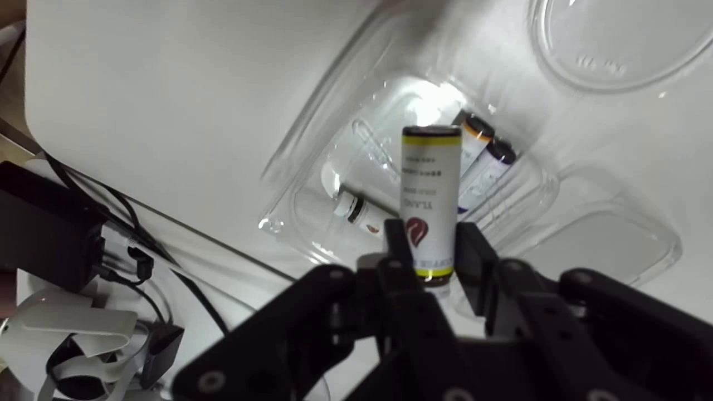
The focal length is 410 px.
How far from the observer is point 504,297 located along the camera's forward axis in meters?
0.113

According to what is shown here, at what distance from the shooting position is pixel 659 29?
10.13 inches

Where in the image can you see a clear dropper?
[376, 148]

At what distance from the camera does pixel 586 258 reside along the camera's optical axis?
375 mm

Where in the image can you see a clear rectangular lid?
[607, 244]

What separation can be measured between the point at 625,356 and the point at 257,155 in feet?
1.029

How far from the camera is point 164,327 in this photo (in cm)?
58.8

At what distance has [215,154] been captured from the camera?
1.227 feet

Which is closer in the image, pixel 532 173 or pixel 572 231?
pixel 532 173

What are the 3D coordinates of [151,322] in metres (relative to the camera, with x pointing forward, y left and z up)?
(0.591, 0.299, -0.173)

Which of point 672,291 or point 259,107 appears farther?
point 672,291

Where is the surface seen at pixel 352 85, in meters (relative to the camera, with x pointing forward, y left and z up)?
(0.313, 0.005, 0.090)

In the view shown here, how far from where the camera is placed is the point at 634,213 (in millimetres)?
339

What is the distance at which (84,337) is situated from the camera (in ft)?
1.763

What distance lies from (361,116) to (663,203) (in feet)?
0.831

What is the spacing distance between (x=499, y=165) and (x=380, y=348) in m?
0.230

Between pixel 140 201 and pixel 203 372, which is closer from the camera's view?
pixel 203 372

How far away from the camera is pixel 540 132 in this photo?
310mm

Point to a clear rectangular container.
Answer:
[345, 150]

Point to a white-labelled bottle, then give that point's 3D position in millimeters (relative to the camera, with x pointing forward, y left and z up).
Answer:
(429, 195), at (158, -27, 3)

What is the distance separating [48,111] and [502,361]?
44.8cm
